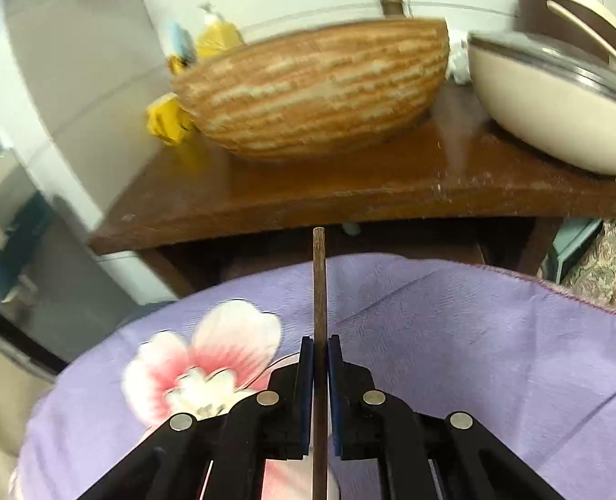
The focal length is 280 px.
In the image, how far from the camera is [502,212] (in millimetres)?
223

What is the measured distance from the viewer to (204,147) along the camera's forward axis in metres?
0.45

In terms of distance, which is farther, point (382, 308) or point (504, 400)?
point (382, 308)

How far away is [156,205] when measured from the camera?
34.6 centimetres

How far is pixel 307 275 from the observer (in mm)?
188

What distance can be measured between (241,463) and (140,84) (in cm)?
70.1

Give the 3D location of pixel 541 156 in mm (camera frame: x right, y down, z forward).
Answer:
(270, -118, 233)

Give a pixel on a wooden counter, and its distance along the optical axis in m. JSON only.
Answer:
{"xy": [345, 197], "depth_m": 0.251}

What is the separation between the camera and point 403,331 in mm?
143

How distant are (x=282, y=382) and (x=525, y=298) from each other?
14.6cm

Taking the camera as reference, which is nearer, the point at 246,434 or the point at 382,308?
the point at 246,434

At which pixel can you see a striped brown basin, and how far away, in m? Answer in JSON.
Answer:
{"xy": [316, 96], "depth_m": 0.223}

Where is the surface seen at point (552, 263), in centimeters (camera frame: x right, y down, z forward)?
(37.4, 1.2, 31.0)

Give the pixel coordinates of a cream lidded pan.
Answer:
(559, 105)

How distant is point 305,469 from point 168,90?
763 mm

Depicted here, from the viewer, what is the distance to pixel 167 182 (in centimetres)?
39.2

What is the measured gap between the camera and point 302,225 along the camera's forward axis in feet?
0.91

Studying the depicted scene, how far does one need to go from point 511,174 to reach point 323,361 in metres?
0.26

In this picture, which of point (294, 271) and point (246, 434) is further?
point (294, 271)

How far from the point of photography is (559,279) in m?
0.30

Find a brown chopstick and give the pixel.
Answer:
(320, 284)
